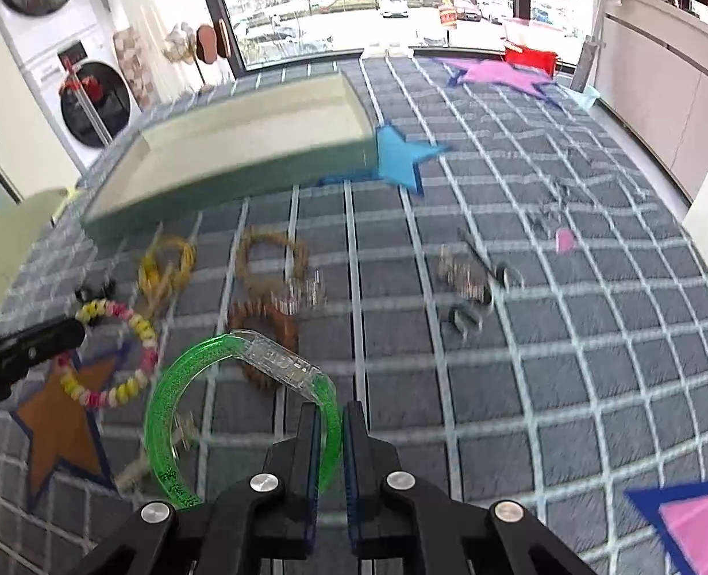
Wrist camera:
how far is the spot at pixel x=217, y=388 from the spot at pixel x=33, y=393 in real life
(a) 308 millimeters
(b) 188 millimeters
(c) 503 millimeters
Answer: b
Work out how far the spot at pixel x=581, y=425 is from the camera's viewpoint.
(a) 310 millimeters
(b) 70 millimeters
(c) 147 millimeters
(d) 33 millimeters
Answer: c
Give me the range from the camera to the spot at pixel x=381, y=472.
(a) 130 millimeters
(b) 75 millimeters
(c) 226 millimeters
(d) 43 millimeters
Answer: b
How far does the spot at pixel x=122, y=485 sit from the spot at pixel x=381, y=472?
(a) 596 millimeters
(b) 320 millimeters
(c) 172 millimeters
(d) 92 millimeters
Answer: c
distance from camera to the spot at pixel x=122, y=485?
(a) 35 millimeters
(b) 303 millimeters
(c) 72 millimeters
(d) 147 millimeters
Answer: d
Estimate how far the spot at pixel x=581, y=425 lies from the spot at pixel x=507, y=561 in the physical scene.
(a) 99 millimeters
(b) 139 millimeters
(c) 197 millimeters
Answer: b
